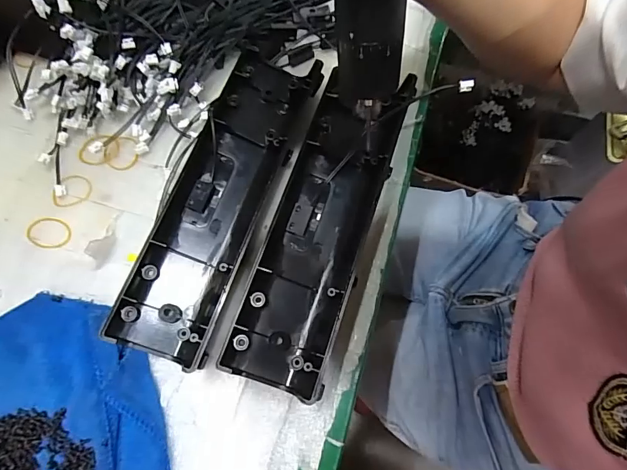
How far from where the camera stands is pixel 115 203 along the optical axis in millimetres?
320

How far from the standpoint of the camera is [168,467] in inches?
10.17

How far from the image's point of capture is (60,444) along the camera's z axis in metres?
0.260

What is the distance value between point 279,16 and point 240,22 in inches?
1.39

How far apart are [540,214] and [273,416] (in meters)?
0.346

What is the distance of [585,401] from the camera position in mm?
239

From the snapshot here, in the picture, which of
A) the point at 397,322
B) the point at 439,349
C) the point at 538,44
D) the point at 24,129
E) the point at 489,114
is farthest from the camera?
the point at 489,114

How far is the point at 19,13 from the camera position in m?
0.350

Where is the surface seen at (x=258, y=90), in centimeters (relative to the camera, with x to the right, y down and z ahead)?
(-4.6, -12.1, 32.6)

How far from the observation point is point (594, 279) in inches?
9.98

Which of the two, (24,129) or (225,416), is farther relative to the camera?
(24,129)

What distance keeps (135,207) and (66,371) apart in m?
0.126

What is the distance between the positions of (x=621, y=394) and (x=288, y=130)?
283 mm

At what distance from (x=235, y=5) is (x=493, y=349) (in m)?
0.393

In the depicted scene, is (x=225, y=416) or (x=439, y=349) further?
(x=439, y=349)

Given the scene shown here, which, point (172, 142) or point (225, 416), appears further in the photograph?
point (172, 142)

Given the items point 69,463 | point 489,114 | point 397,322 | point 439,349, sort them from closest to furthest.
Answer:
point 69,463, point 439,349, point 397,322, point 489,114

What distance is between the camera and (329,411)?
0.267 meters

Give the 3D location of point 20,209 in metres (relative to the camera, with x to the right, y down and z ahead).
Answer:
(-0.232, -0.021, 0.317)

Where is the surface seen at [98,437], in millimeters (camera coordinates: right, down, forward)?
(-138, 131, 260)

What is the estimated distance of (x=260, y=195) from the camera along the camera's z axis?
0.315 m

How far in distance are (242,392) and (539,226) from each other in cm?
34.4

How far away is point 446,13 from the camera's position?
24.3 cm
